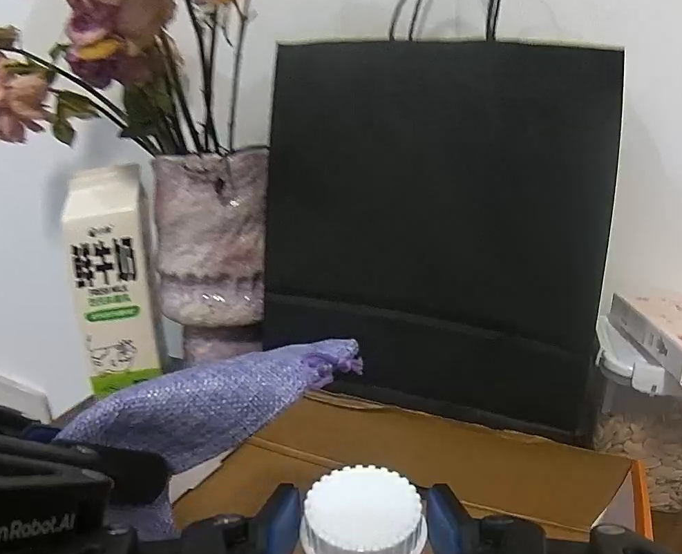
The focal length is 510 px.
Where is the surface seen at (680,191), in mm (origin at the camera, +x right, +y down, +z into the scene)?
(278, -85, 358)

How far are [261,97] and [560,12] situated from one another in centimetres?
29.2

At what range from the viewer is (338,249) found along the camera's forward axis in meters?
0.381

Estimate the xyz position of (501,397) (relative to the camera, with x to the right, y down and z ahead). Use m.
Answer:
(0.114, 0.083, 0.344)

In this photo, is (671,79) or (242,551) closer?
(242,551)

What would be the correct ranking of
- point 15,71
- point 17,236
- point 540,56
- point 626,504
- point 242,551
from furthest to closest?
point 17,236
point 15,71
point 540,56
point 626,504
point 242,551

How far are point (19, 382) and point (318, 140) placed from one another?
0.810 meters

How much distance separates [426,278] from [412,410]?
0.327 feet

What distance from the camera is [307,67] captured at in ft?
1.182

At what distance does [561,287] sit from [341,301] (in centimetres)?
16.2

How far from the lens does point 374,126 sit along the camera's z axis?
0.348m

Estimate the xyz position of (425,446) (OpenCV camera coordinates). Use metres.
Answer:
(0.059, 0.118, 0.343)

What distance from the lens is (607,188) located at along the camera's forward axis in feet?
0.914

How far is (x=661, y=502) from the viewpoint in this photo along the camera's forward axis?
0.312 metres

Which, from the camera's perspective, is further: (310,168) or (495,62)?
(310,168)

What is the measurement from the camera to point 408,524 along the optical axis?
124 millimetres

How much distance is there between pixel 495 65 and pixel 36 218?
679mm

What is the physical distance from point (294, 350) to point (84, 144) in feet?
1.852

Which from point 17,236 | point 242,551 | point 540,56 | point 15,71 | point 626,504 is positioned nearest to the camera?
point 242,551

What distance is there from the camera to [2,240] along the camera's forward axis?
0.745 meters

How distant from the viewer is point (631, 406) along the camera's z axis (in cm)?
31.3

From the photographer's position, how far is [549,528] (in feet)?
1.006

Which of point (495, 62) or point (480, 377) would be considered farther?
point (480, 377)
